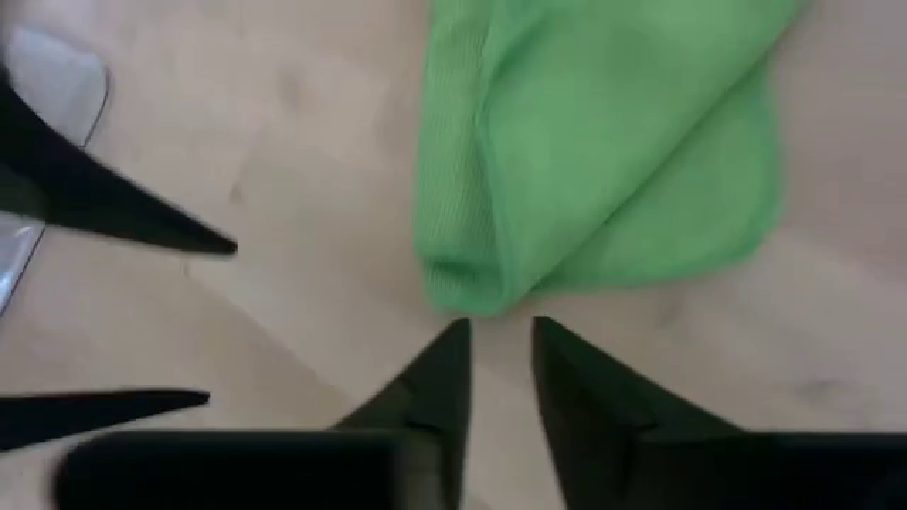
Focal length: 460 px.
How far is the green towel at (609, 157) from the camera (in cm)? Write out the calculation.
Real size ≈ 13.0 cm
Opposite edges: (418, 157), (777, 157)
Size in pixels = 777 − 418 = 359 px
Distance from the camera = focal length × real size / size in pixels = 460 × 13.0 / 359 = 16.7 cm
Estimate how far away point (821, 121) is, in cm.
15.5
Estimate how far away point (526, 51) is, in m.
0.168
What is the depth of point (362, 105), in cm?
22.5
